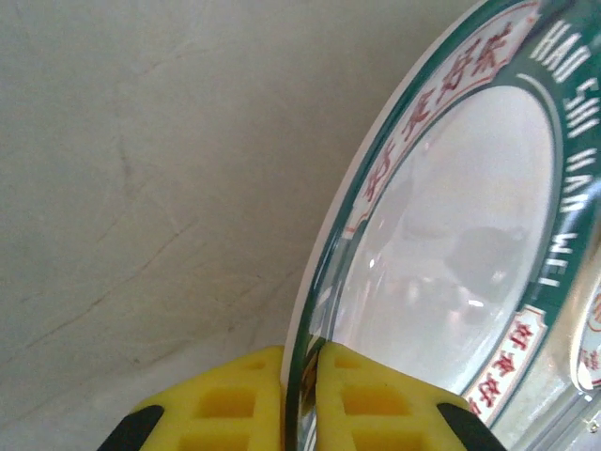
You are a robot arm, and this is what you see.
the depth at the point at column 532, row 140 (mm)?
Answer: About 139mm.
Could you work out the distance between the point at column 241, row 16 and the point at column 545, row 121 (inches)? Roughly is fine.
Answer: They're about 5in apart.
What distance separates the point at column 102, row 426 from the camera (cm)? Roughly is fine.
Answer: That's 9cm.
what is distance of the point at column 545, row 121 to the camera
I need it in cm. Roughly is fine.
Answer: Depth: 14cm.
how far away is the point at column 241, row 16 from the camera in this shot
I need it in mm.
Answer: It's roughly 77mm from the lens.
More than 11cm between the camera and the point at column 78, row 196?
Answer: no
